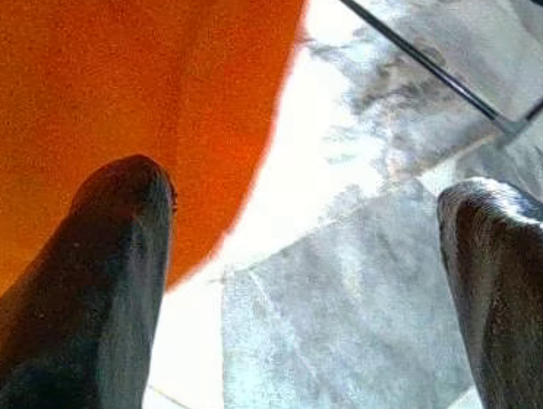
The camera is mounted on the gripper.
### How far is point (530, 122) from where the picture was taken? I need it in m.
1.082 meters.

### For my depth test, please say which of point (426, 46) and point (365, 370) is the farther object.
Point (426, 46).

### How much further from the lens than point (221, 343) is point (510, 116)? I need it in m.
0.418 meters.

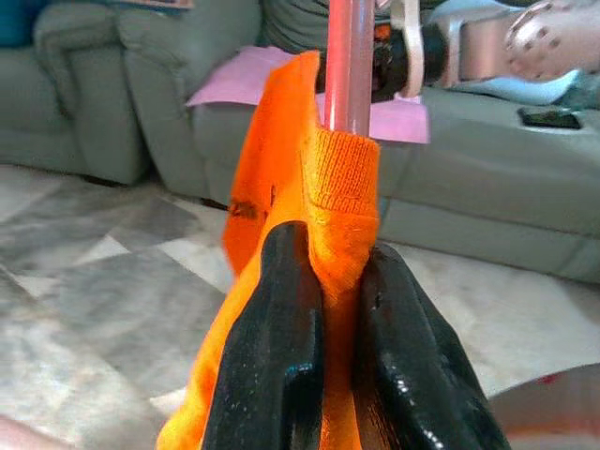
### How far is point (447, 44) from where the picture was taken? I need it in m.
0.304 meters.

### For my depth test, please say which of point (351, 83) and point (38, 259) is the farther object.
Point (38, 259).

